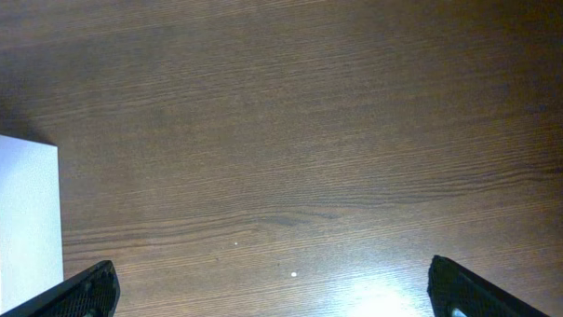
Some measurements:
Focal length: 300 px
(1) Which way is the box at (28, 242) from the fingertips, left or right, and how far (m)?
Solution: 0.240 metres to the left
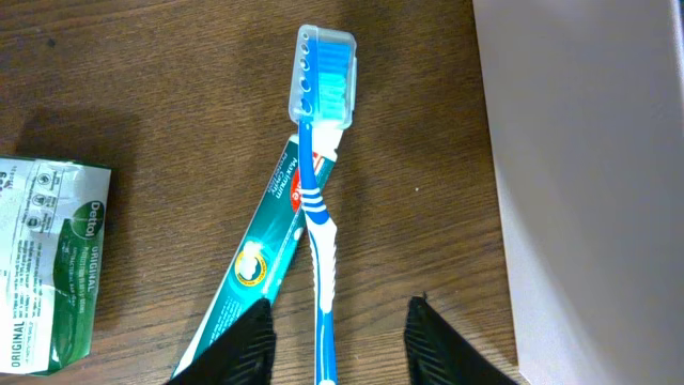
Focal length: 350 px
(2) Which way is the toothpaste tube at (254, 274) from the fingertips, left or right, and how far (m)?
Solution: 0.035 metres to the left
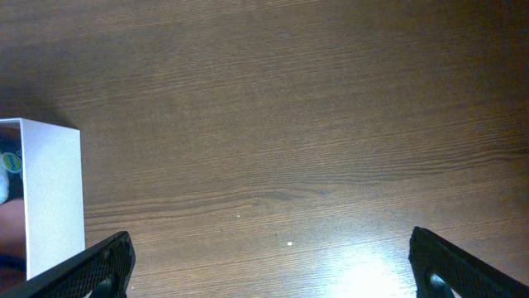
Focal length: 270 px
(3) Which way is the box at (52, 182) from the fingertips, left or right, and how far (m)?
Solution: 0.244 metres to the left
